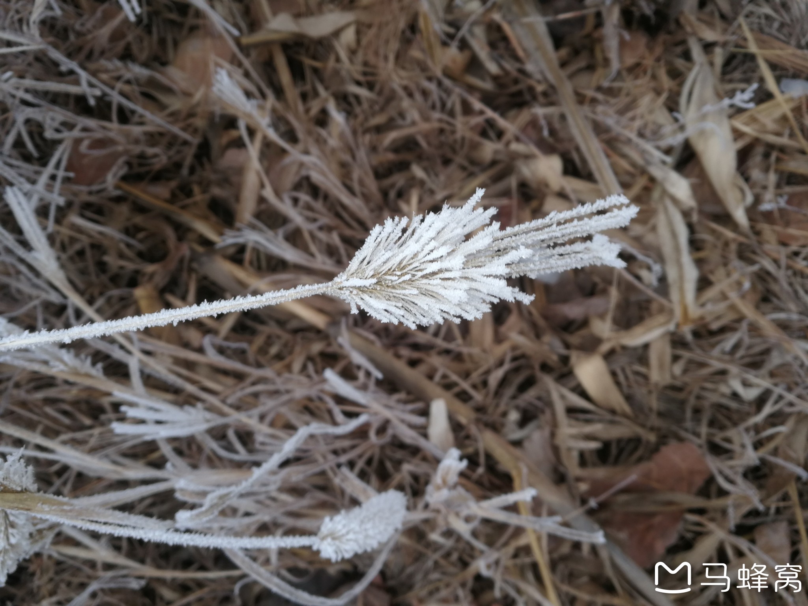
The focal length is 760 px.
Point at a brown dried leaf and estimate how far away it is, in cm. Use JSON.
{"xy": [713, 136], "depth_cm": 21.7}
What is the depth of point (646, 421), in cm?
22.2
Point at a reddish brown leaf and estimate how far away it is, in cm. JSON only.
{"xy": [646, 480], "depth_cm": 21.5}
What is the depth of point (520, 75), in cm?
22.2
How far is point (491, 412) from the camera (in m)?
0.223
